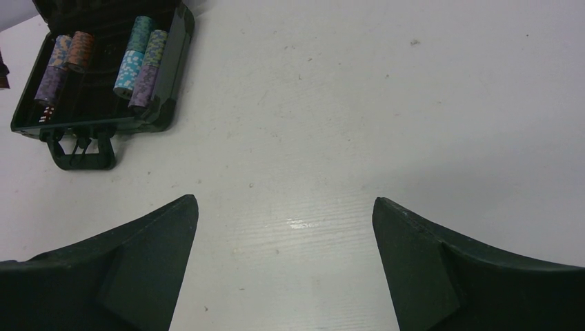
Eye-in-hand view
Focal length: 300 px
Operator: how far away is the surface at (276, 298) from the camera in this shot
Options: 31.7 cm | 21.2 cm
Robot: 31.7 cm
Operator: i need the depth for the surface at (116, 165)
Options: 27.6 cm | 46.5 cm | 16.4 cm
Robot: 46.5 cm
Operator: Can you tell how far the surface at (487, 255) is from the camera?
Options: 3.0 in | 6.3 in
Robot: 3.0 in
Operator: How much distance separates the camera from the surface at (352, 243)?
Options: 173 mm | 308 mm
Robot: 308 mm
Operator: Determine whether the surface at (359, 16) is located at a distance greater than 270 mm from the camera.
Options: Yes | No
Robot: Yes
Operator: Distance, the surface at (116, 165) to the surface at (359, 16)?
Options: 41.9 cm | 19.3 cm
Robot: 41.9 cm
